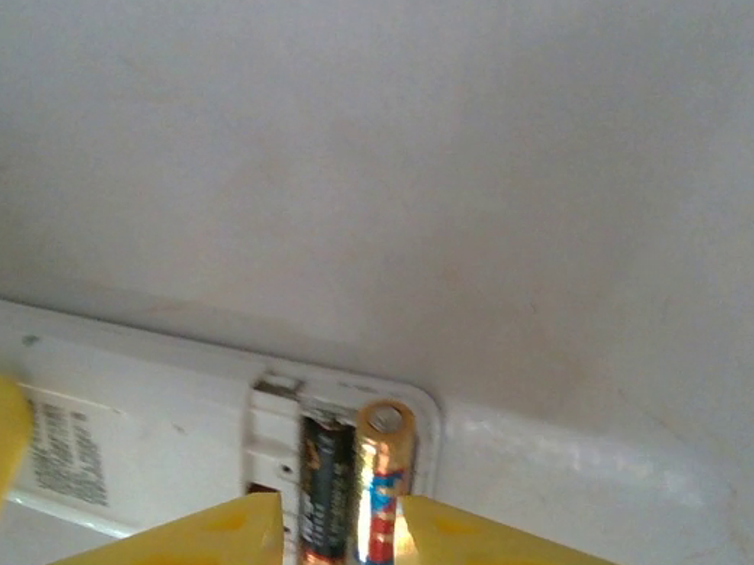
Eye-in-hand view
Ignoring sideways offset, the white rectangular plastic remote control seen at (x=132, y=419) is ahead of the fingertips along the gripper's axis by 2.6 centimetres.
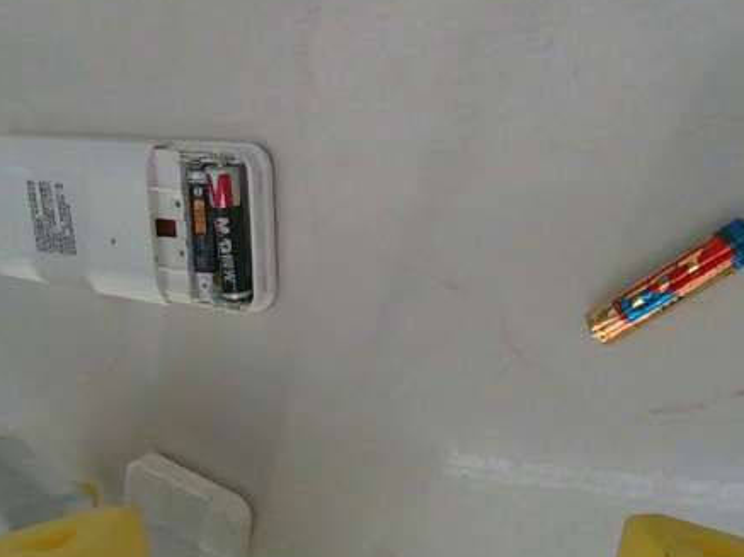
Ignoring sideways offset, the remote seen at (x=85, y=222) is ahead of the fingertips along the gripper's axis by 14.2 centimetres.
